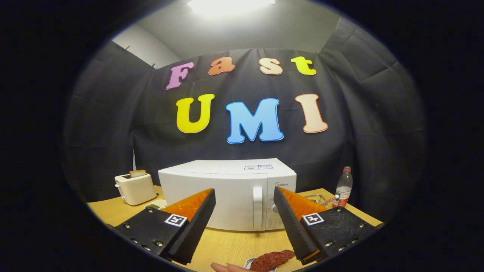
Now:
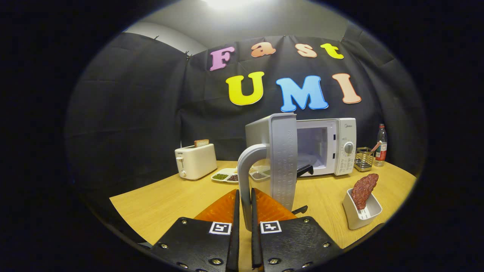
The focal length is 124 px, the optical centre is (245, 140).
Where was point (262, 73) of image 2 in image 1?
[213, 96]
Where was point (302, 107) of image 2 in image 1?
[251, 138]
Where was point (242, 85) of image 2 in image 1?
[190, 110]
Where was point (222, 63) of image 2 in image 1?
[178, 82]
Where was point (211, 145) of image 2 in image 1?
[148, 175]
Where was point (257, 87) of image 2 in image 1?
[204, 113]
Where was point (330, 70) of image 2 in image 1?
[295, 90]
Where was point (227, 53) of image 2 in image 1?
[185, 69]
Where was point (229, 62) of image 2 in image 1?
[185, 81]
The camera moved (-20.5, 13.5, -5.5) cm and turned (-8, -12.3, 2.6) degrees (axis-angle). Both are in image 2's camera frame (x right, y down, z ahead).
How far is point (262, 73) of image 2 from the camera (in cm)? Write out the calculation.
In image 1: (213, 96)
Lens distortion: too large to triangulate
Depth by eye ≈ 82.1 cm
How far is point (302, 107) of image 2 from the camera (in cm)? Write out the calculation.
In image 1: (251, 138)
Lens distortion: too large to triangulate
Depth by eye ≈ 74.4 cm
